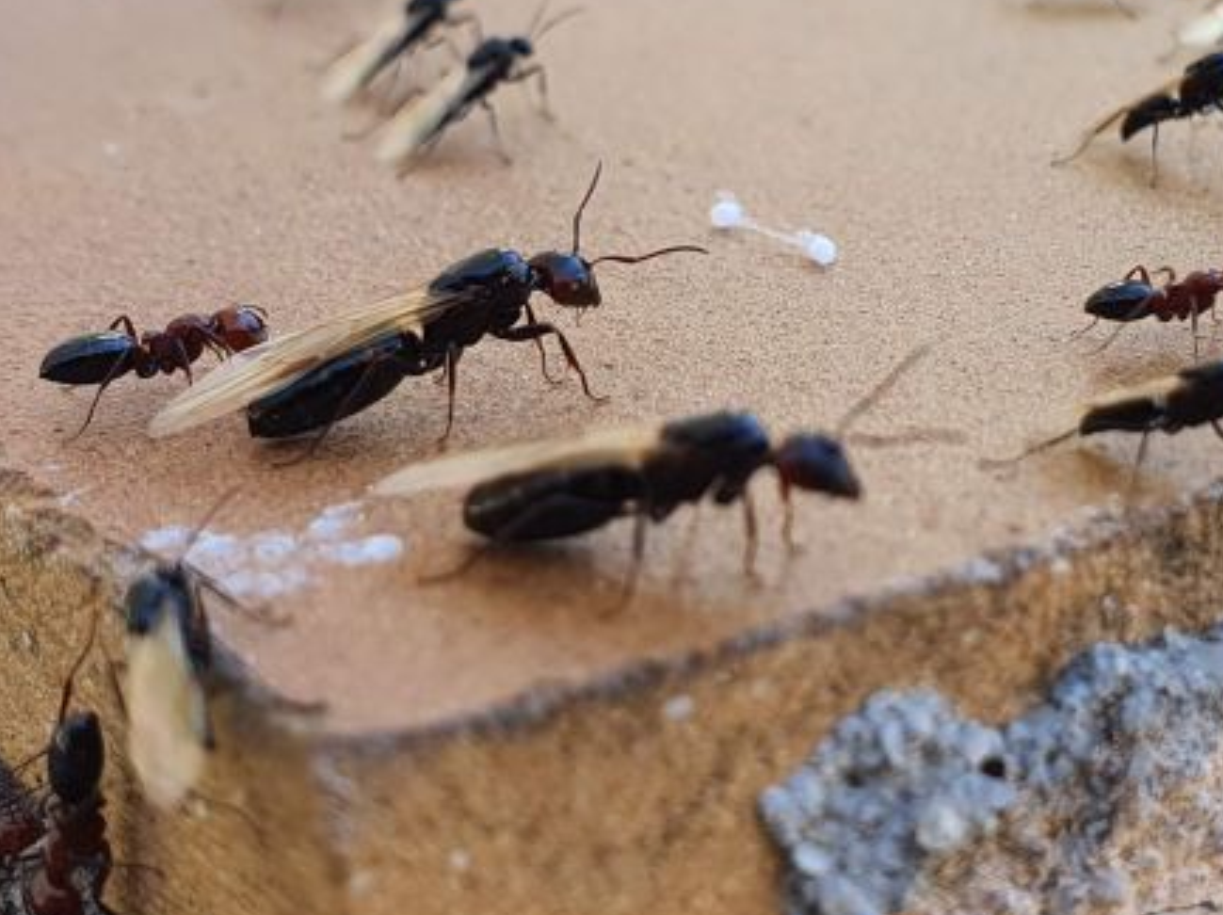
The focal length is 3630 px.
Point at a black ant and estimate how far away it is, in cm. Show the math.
Position in the image: (405, 343)
Edge pixels: (148, 430), (701, 247)
Size in pixels = √((701 − 148)² + (430 − 247)²) = 582 px
Physical size ≈ 1.7 cm
Depth = focal length × physical size / size in pixels = 3630 × 1.7 / 582 = 10.6 cm
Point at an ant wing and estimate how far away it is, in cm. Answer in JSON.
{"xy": [292, 360], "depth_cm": 10.6}
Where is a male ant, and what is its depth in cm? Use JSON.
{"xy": [1187, 103], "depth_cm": 12.3}
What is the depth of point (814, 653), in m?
0.093
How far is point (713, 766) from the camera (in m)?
0.093
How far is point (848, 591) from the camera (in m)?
0.094
